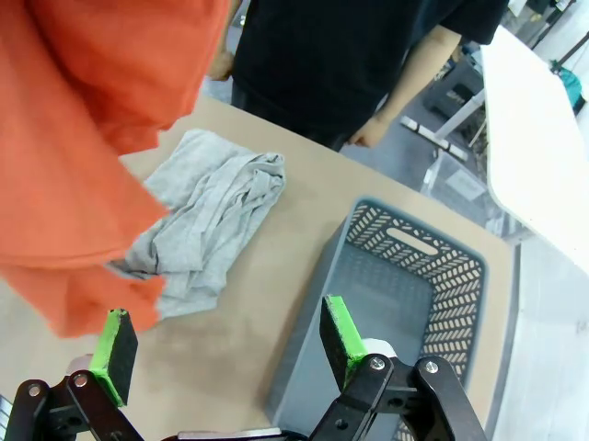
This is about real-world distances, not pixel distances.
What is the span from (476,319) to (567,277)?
1.508 meters

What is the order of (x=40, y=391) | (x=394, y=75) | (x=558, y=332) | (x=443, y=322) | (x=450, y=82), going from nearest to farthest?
(x=40, y=391) → (x=443, y=322) → (x=394, y=75) → (x=558, y=332) → (x=450, y=82)

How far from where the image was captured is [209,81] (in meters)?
1.647

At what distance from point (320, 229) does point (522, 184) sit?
23.71 inches

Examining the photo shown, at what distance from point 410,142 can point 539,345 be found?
54.11 inches

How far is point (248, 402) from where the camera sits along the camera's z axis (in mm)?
398

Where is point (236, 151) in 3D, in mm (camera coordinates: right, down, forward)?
(-85, -117, 490)

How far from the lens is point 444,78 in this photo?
1.882 m

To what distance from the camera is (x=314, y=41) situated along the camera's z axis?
510 mm

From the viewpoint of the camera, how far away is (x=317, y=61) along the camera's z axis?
0.544 meters

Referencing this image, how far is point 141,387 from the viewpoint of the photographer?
1.215 ft

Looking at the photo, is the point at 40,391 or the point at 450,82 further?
the point at 450,82

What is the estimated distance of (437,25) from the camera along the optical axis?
0.480 m

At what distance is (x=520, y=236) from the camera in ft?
2.816

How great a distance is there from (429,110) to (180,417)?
2265mm

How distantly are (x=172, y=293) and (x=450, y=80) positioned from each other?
215.7 centimetres

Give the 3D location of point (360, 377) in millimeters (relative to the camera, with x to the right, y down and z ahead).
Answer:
(19, 43, 89)

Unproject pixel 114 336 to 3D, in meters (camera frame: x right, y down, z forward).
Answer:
(-0.065, 0.039, 0.106)

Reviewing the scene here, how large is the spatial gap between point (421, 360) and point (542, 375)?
1.748m

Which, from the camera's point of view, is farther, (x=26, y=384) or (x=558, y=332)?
(x=558, y=332)

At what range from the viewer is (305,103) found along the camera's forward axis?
641 mm

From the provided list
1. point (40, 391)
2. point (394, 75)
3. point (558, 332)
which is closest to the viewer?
point (40, 391)
